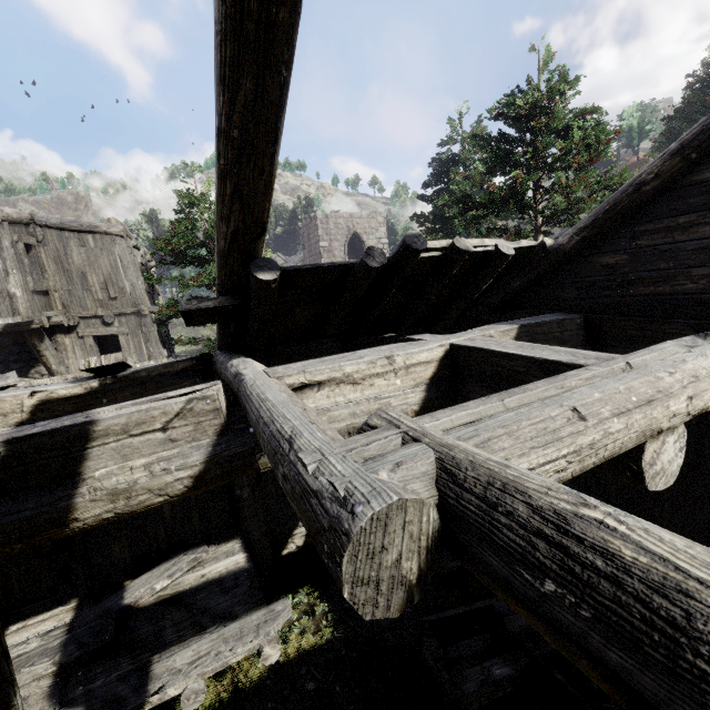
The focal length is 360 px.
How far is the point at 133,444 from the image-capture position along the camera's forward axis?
273cm

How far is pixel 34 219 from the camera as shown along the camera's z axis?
419 inches

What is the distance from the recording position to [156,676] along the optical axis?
3.74 m

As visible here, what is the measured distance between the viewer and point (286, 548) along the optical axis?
20.5 ft

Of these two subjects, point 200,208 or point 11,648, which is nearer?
point 11,648

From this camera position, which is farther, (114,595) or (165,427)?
(114,595)

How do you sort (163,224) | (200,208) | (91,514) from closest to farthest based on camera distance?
1. (91,514)
2. (200,208)
3. (163,224)

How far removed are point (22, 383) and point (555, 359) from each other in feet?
22.2

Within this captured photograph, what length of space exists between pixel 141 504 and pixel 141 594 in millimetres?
2986

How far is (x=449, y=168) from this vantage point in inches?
755

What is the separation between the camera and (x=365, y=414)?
3.51m

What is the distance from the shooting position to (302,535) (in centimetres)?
635

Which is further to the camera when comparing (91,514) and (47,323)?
(47,323)

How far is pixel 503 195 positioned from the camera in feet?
33.8

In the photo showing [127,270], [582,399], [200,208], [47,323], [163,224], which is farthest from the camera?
[163,224]

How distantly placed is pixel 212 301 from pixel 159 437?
1.59 metres

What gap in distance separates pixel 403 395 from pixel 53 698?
473 centimetres

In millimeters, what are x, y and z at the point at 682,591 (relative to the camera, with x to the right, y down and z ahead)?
(680, 491, 736)

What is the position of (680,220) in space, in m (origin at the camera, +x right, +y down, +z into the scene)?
(3.73, -1.54, 4.07)

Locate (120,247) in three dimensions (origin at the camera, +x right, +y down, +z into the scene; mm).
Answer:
(-7673, -3501, 11609)

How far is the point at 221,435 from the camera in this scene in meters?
3.02

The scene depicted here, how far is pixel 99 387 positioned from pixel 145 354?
848 centimetres

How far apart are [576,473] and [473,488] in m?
0.80
